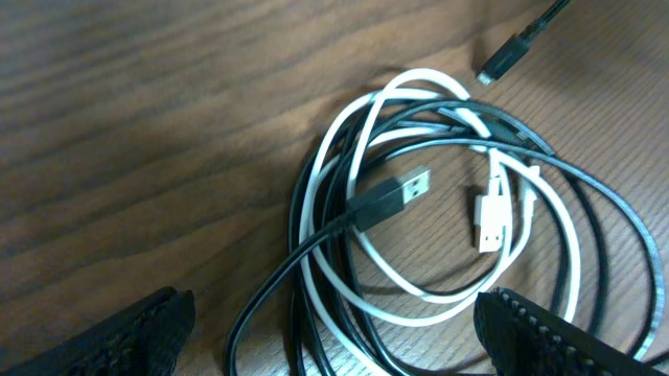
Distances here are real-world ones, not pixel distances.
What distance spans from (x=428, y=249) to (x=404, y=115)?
2.39 inches

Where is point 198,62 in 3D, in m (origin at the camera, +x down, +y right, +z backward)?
(-0.052, -0.058, -0.140)

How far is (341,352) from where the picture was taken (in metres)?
0.13

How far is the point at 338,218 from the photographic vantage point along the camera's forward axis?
124 millimetres

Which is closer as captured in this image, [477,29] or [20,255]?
[20,255]

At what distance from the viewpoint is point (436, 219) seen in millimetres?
156

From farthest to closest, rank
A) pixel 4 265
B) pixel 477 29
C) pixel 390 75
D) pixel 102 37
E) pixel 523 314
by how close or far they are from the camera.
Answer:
1. pixel 477 29
2. pixel 390 75
3. pixel 102 37
4. pixel 4 265
5. pixel 523 314

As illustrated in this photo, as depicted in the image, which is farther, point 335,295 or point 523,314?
point 335,295

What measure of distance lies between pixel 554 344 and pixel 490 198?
96 mm

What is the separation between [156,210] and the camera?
0.408ft

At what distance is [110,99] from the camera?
12.8 cm

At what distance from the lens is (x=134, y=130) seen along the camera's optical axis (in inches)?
5.04

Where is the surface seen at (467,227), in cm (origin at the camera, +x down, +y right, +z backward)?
(1.8, 6.1, -15.9)

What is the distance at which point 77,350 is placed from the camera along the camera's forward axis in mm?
60

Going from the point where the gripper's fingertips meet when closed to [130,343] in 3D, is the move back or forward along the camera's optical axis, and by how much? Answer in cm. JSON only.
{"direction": "back", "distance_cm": 2.4}

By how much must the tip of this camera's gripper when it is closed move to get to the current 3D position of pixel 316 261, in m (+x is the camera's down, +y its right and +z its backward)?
(-0.005, -0.007, -0.039)

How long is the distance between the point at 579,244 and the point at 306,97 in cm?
15.9

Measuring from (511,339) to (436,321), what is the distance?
6.2cm

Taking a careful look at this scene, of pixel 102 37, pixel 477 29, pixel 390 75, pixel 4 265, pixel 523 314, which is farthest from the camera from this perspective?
pixel 477 29

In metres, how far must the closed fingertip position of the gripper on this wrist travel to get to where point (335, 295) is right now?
0.04

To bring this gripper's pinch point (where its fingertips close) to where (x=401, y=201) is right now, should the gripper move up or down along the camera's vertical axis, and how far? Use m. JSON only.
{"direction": "up", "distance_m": 0.029}

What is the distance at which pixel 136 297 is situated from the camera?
4.61 inches

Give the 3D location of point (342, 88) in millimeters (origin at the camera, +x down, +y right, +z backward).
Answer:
(-46, 2, -156)

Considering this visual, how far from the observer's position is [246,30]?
0.15 metres

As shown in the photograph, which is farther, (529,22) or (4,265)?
(529,22)

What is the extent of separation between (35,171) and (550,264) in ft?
0.73

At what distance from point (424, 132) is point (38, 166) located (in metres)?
0.15
